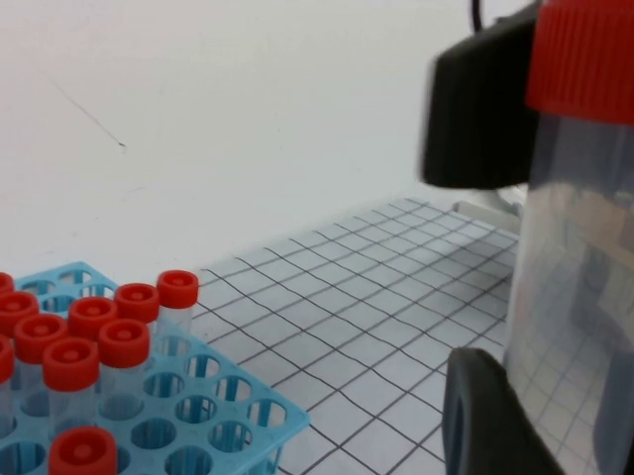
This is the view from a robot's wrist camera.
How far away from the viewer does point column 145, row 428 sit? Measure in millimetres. About 387 millimetres
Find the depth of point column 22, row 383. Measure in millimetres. About 369 millimetres
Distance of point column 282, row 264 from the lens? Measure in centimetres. About 73.3 centimetres
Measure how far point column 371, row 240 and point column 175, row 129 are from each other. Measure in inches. About 14.3 inches
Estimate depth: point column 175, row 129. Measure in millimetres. About 576 millimetres
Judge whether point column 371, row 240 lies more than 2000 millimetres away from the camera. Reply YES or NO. NO
